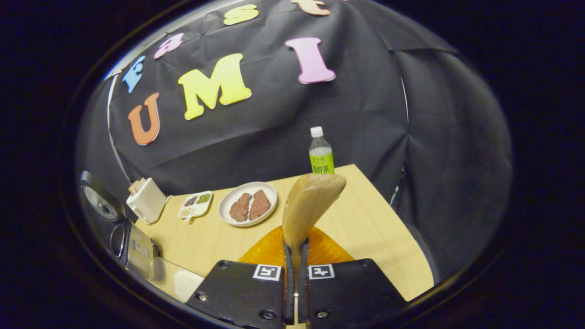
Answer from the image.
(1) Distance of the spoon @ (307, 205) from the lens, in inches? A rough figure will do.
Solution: ~3 inches
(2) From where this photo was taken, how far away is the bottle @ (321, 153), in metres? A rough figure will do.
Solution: ~0.35 metres
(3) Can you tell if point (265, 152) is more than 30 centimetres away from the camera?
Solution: Yep
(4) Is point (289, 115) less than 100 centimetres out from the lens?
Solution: Yep
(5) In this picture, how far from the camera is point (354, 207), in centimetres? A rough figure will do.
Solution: ~34 centimetres
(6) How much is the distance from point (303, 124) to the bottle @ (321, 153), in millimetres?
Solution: ~291 millimetres
